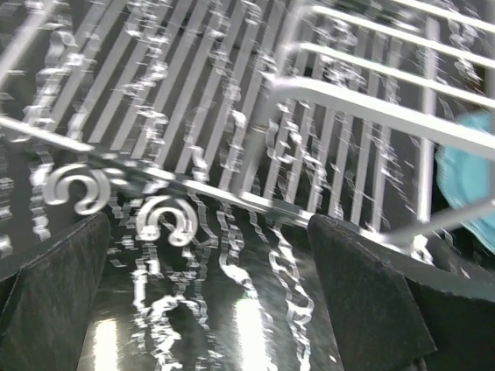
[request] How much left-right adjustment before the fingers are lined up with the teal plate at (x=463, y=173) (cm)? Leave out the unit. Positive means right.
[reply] +31.5
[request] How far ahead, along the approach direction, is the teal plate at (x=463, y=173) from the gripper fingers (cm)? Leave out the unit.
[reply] 20.2
